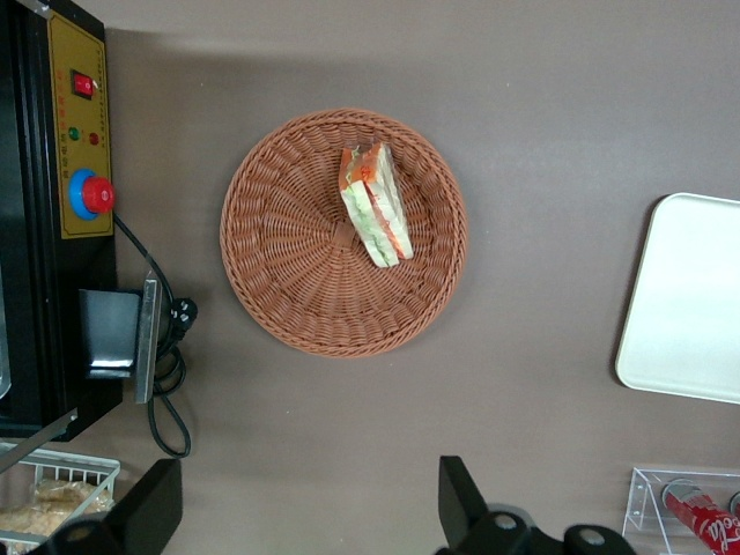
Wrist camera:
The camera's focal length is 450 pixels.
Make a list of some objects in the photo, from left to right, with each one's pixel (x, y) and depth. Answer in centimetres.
1. packaged bread: [54, 501], 58.2 cm
2. black machine: [57, 195], 45.7 cm
3. white plastic basket: [102, 473], 61.1 cm
4. round wicker basket: [293, 257], 56.9 cm
5. wrapped sandwich: [370, 193], 45.4 cm
6. clear plastic bin: [649, 526], 63.6 cm
7. white tray: [681, 333], 59.5 cm
8. red soda can: [716, 527], 54.4 cm

